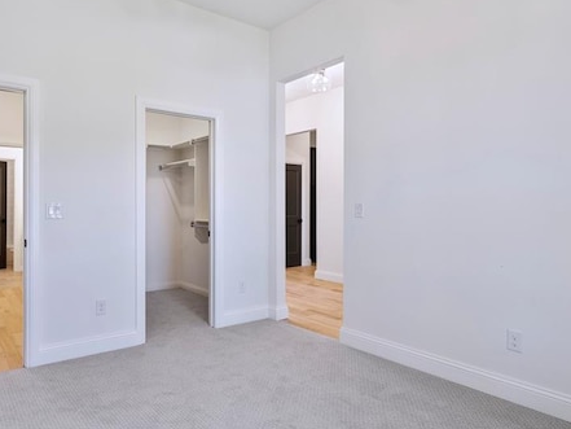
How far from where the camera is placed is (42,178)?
2.89 meters

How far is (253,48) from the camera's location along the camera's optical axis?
421 cm

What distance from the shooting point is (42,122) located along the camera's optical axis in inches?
113

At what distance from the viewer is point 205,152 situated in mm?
4957

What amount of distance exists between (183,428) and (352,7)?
335cm

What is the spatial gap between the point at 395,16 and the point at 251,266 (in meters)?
2.60

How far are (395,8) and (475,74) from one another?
2.90 feet

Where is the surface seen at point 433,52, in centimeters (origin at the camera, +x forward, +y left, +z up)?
(300, -104, 116)

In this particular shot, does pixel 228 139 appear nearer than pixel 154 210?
Yes

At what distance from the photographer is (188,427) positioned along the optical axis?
7.24ft

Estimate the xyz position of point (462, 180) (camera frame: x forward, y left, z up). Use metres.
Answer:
(2.88, -1.17, 0.23)

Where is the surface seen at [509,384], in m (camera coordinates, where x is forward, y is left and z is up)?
(2.70, -1.33, -1.01)

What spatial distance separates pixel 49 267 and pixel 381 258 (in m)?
2.54

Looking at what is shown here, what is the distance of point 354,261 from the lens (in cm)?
355

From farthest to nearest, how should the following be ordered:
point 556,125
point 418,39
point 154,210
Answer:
point 154,210
point 418,39
point 556,125

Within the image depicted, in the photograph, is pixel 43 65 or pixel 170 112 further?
pixel 170 112

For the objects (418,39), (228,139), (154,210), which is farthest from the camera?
(154,210)

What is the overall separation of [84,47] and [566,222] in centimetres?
347

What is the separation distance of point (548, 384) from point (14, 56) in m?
4.02

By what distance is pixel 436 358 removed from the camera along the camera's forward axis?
3041 mm

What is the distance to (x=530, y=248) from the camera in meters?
2.60

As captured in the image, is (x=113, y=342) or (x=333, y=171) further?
(x=333, y=171)

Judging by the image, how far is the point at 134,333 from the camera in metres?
3.40
